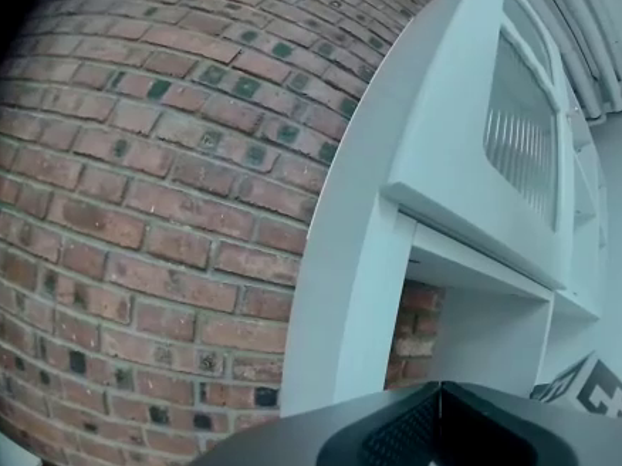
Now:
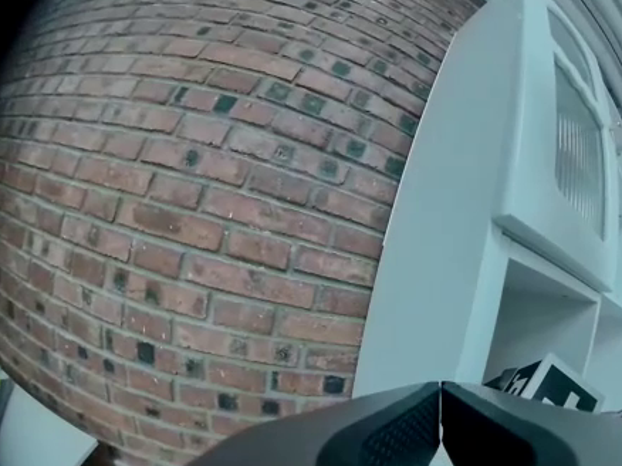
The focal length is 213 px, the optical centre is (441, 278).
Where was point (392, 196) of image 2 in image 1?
[321, 185]
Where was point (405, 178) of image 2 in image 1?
[335, 165]
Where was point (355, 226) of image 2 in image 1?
[282, 219]
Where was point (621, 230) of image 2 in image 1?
[577, 225]
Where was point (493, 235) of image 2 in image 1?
[383, 212]
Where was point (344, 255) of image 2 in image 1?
[268, 251]
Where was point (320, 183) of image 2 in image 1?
[245, 172]
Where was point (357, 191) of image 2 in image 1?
[285, 179]
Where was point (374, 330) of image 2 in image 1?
[296, 336]
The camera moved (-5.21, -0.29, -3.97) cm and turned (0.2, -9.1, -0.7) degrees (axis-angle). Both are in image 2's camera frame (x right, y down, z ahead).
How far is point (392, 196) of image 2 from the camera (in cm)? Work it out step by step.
In image 1: (321, 185)
Lens distortion: too large to triangulate
Estimated depth ≈ 41.7 cm
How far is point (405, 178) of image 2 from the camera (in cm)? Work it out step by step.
In image 1: (335, 165)
Lens distortion: too large to triangulate
Estimated depth ≈ 34.2 cm
